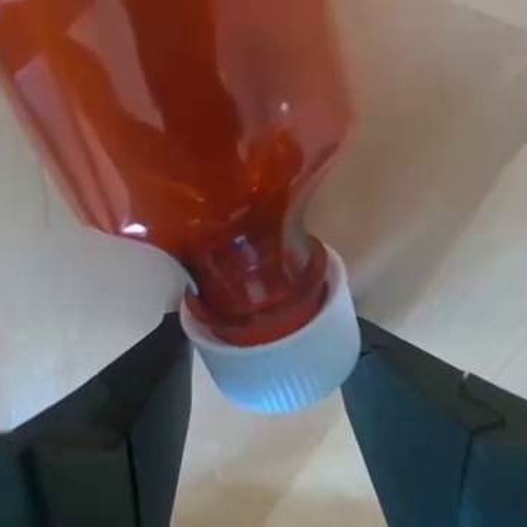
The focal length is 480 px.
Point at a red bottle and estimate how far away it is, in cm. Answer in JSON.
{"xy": [177, 94], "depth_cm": 6.9}
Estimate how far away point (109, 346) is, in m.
0.107
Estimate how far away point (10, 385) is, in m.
0.116
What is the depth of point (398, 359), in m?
0.081
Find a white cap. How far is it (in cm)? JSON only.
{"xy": [278, 375], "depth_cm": 8.5}
